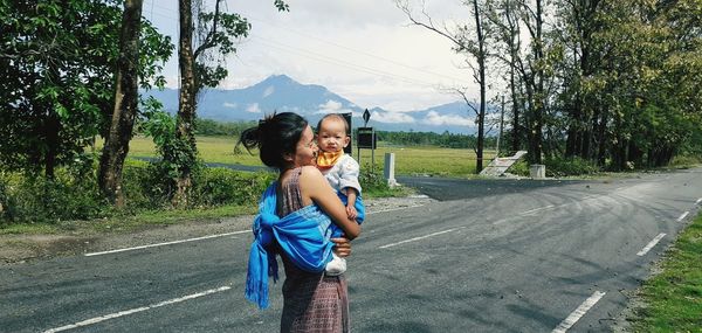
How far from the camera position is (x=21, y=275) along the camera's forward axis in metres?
7.55

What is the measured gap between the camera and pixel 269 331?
560 cm

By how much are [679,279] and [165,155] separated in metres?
12.4

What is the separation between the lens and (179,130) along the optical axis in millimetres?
15500

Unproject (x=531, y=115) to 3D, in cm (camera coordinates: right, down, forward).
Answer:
(1238, -353, 3791)

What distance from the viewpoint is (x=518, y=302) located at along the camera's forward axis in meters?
6.99

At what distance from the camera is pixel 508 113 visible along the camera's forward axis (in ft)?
131

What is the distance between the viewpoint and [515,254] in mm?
10094

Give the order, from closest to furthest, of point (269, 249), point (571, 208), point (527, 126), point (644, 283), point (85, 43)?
point (269, 249)
point (644, 283)
point (85, 43)
point (571, 208)
point (527, 126)

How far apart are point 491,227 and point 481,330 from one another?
7.63m

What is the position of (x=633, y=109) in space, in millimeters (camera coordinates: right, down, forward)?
(19979, -4054, 39125)

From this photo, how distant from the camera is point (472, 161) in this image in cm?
6266

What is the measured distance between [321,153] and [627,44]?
1332 inches

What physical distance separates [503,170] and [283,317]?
1314 inches

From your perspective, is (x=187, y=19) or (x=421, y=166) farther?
(x=421, y=166)

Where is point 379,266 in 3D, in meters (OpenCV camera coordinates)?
(0.45, 1.57, 8.65)

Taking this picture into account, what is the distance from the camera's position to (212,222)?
12906 mm

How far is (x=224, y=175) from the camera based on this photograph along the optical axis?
686 inches

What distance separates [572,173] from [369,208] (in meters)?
24.1

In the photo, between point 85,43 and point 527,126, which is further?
point 527,126

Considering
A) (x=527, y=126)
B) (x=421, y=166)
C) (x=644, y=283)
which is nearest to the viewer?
(x=644, y=283)

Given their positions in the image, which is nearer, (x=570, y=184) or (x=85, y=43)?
(x=85, y=43)

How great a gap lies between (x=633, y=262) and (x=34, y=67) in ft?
45.7
